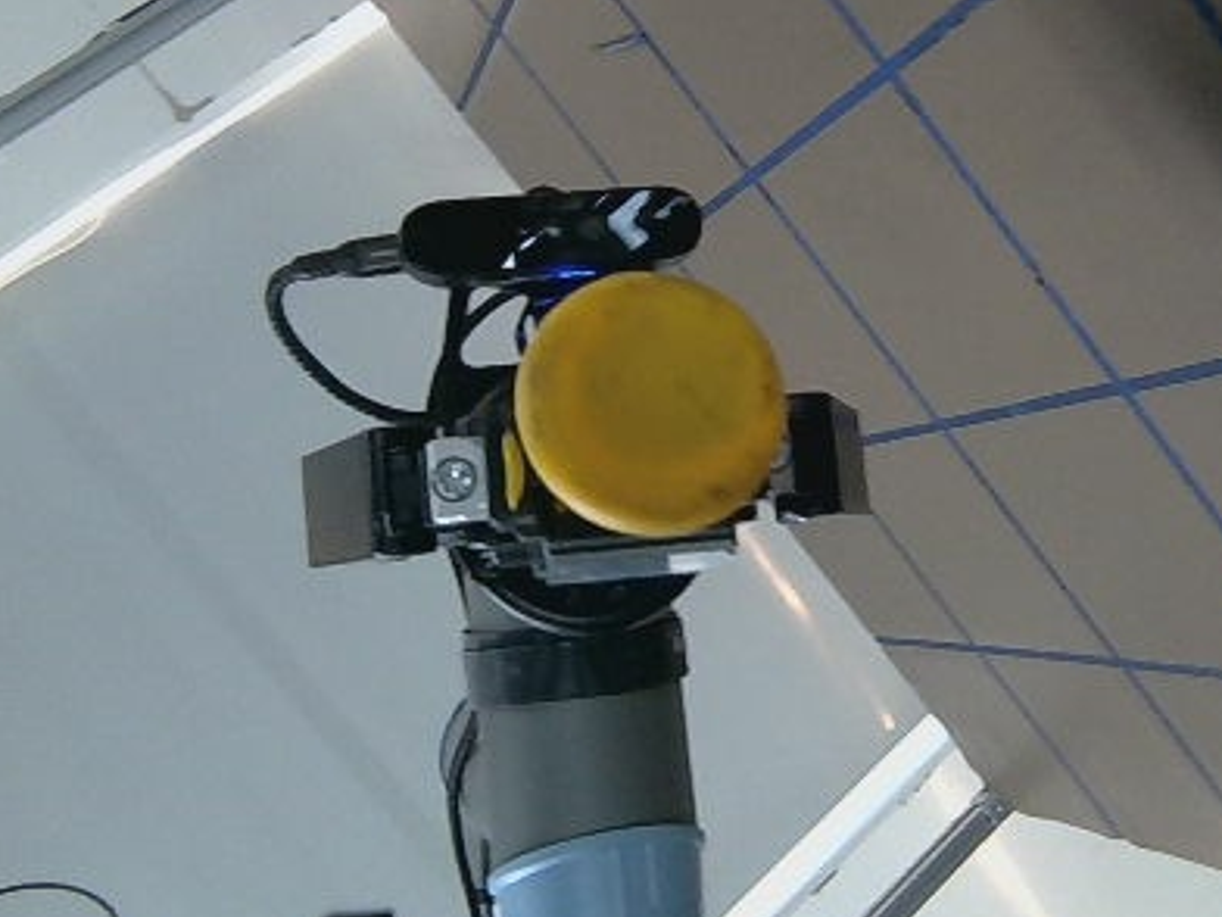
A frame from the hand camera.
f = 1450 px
Tell me the distance from the camera to the yellow cap. Answer in millimetres. Leave out the unit.
=> 300
The yellow cap — how wide is it in reality? Answer in millimetres. Leave out the unit.
=> 56
